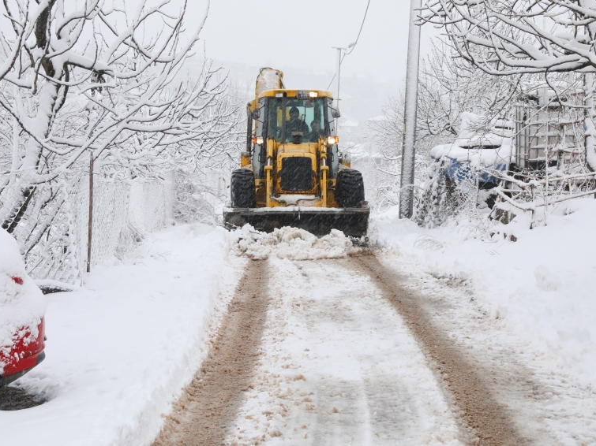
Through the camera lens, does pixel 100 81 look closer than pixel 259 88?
Yes

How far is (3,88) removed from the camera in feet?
27.5

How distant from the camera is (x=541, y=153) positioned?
1156cm

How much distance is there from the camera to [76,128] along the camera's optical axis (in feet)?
27.4

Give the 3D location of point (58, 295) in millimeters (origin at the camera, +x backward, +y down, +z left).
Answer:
(-6889, 866, 2837)

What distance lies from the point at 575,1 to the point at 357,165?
50.1m

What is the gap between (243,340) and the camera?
5910mm

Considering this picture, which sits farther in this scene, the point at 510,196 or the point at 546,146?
the point at 510,196

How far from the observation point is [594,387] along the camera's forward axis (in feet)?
14.7

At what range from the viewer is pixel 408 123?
1455 centimetres

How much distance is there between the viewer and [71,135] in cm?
821

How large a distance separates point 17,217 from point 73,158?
4.13 feet

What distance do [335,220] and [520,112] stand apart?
14.1ft

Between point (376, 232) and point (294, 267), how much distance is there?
3729mm

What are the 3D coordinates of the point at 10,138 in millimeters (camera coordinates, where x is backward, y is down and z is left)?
(-7633, -1115, 3775)

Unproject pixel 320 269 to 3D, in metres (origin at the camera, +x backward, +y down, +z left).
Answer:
(-9.62, 0.77, -0.38)

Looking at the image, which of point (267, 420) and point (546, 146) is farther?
point (546, 146)

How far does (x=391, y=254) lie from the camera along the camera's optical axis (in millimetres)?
11028

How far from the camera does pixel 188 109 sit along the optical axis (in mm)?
6551

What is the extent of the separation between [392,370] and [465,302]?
2676 millimetres

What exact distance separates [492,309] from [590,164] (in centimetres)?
216

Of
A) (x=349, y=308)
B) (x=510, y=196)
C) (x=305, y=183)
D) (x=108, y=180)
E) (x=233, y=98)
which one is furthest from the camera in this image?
(x=233, y=98)

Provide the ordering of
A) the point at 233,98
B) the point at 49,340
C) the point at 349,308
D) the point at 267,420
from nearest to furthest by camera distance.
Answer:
the point at 267,420 < the point at 49,340 < the point at 349,308 < the point at 233,98
